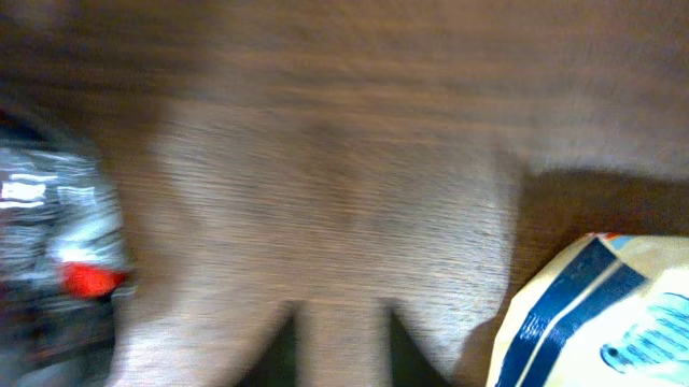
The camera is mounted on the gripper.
For this image, determine the depth of the point at [104, 89]. Round it.

The camera is 9 cm from the point at [104, 89].

Guess how far the point at [310, 26] is from the lens. Round it.

The camera is 8 cm from the point at [310, 26].

At what distance from the camera does the point at [565, 330] appear? Round it.

9 cm, roughly.

